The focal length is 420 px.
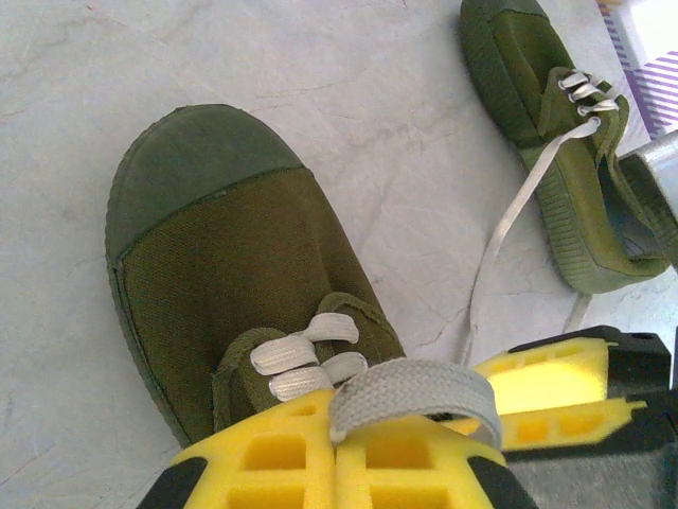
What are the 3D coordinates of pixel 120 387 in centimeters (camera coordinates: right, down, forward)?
(-8.2, 5.1, 15.9)

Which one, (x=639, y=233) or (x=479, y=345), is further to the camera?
(x=639, y=233)

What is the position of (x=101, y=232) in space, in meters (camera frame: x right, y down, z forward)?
(-0.094, -0.009, 0.168)

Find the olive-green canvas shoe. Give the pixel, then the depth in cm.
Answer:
(224,265), 15.0 cm

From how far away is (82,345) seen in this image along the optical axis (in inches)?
6.14

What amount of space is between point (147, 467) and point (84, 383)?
4.0 cm

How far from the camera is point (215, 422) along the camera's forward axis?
0.141 metres

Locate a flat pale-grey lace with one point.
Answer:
(412, 383)

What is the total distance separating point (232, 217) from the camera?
0.156 metres

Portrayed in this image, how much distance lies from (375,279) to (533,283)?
0.149 meters

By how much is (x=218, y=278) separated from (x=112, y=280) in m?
0.035

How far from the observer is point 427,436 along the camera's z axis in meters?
0.070

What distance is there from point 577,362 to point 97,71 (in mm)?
222

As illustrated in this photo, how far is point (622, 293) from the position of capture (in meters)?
0.381

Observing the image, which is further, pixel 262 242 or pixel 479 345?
pixel 479 345

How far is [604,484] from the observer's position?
8.7 cm

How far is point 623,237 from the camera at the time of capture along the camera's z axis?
307 mm

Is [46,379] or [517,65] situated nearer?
[46,379]

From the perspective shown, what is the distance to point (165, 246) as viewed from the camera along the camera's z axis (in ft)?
0.474
